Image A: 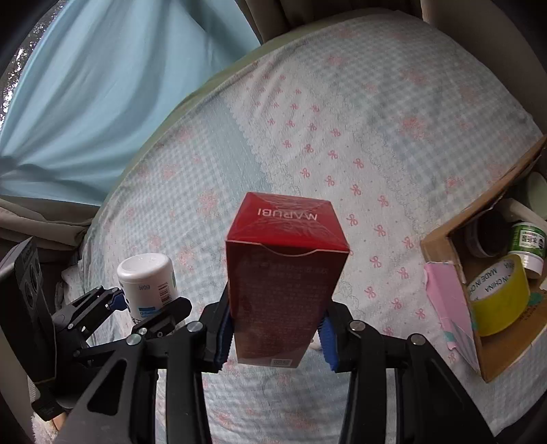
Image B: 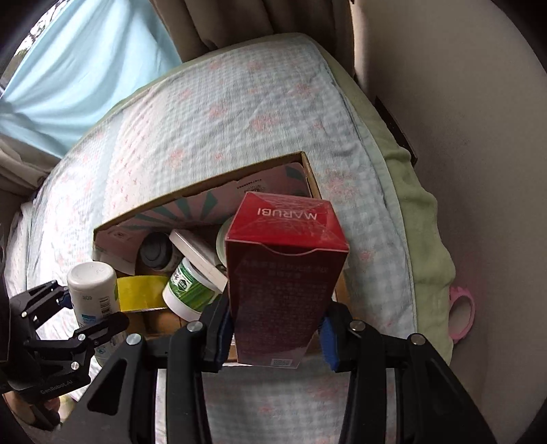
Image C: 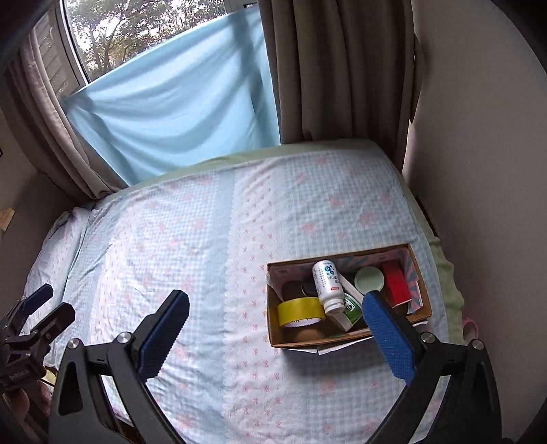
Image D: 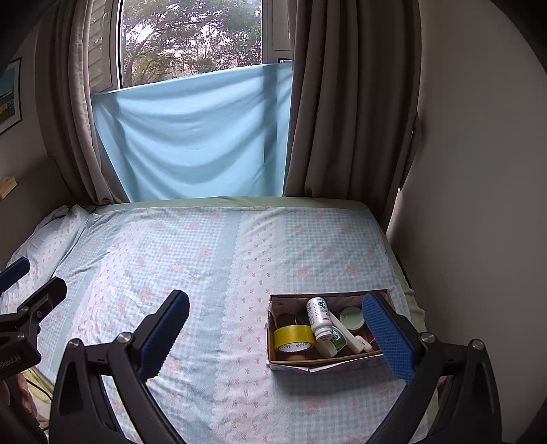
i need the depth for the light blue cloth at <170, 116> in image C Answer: 34.0 inches.
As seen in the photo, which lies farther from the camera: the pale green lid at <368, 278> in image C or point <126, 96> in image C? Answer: Point <126, 96> in image C.
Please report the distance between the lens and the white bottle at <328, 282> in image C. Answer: 15.1 inches.
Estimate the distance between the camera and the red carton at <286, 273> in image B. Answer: 2.9 inches.
